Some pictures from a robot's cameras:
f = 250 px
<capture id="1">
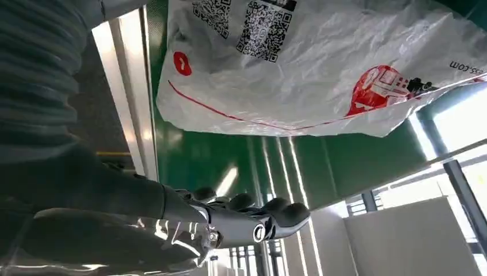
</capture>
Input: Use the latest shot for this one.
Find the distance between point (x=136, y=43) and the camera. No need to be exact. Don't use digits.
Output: eight inches
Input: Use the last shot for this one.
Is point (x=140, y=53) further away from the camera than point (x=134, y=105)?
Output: nope
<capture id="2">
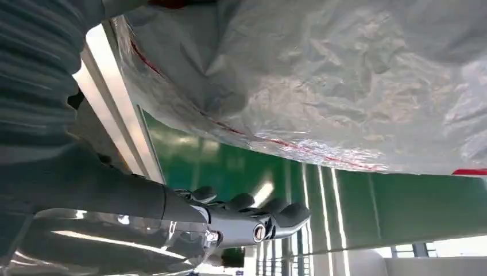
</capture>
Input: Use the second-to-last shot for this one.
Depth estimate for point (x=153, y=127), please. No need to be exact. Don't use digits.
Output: thirteen inches
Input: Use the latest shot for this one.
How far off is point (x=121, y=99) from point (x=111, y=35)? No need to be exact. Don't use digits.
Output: two inches
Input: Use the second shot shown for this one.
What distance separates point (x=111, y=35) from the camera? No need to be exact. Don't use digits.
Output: six inches
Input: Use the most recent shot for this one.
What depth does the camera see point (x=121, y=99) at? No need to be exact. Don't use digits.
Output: eight inches
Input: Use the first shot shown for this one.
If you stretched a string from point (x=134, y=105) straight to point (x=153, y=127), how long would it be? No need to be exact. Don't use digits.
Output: two inches
